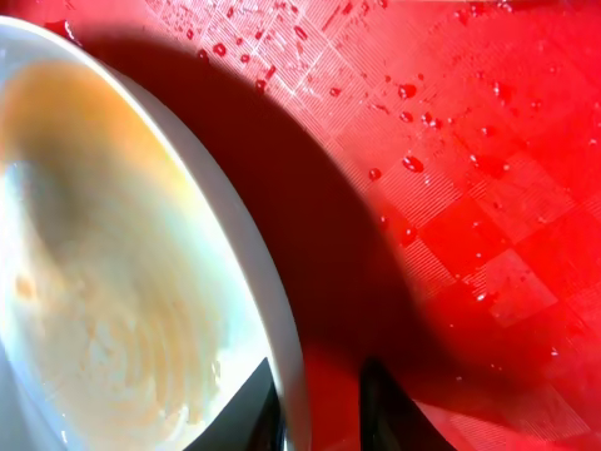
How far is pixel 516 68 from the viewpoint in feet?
0.20

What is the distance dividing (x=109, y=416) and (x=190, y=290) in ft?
0.22

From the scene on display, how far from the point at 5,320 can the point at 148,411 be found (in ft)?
0.23

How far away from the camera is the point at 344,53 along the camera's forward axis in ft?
0.24

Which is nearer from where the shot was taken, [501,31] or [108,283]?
[501,31]

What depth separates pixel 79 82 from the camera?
4.03 inches

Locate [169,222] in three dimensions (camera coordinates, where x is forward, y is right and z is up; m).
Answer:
(0.098, -0.031, 0.001)

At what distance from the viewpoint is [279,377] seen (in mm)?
78

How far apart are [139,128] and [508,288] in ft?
0.28

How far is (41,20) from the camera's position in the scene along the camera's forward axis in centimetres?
11.7

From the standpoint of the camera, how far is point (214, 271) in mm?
95

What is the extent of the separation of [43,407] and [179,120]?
12.4 centimetres

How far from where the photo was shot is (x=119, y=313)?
119 millimetres

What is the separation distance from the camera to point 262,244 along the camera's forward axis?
0.297 ft

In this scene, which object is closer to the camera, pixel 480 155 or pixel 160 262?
pixel 480 155

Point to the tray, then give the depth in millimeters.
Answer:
(526, 188), 66 millimeters

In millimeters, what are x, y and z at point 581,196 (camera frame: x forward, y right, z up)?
(62, 45, 5)

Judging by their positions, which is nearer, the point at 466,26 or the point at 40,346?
the point at 466,26
